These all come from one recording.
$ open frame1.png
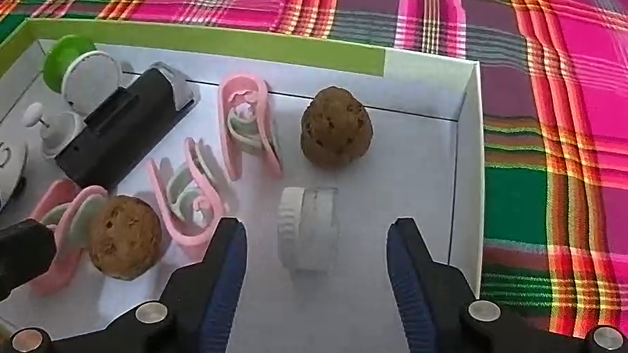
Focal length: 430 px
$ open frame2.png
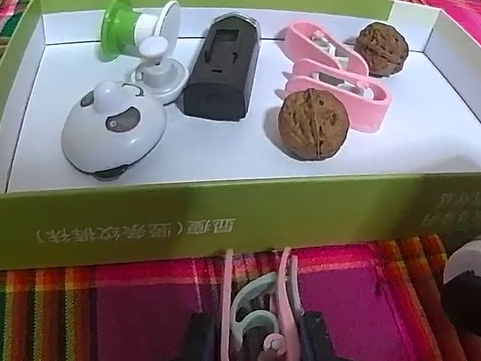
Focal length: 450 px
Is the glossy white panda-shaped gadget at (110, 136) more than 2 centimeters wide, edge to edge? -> Yes
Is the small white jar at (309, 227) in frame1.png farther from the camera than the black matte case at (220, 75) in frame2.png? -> No
